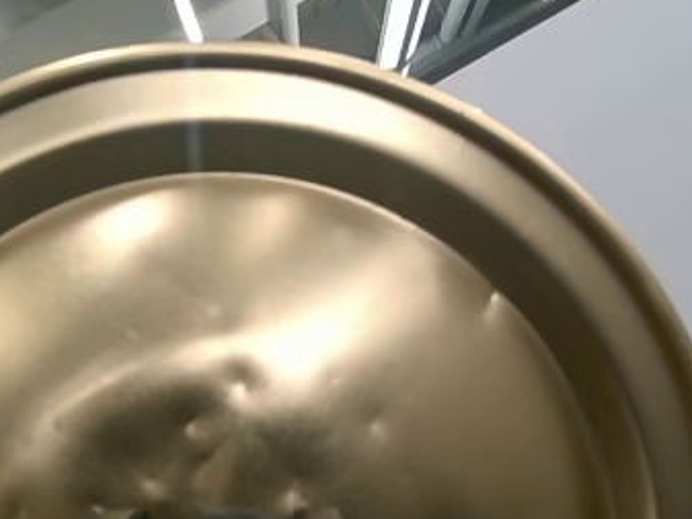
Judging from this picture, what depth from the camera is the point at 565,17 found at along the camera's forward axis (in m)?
0.454

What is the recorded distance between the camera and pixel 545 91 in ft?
1.470

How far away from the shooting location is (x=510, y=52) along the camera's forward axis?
0.451m

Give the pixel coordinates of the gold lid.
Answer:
[202,370]

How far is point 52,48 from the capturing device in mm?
2345

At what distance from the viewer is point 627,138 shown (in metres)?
0.447

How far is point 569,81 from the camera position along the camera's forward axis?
449 mm

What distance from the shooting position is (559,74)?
1.474 ft

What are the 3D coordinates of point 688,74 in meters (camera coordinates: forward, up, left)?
(0.451, 0.098, -0.184)

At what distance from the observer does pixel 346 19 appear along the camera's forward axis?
312.4cm
